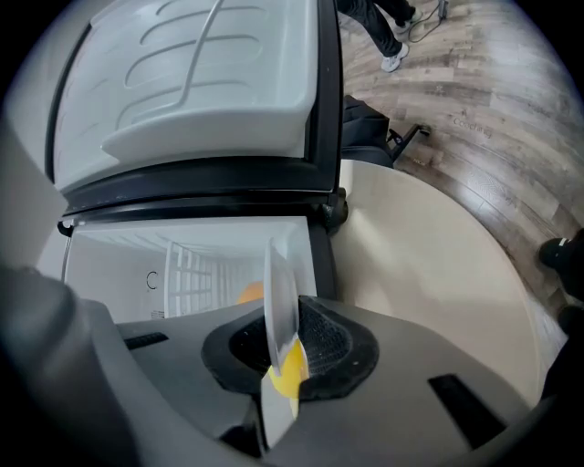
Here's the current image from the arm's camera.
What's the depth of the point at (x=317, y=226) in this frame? Roughly 15.0 centimetres.
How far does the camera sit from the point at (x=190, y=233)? It's roughly 13.5 centimetres from the lens.
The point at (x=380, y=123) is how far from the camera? That's 33.7 centimetres.
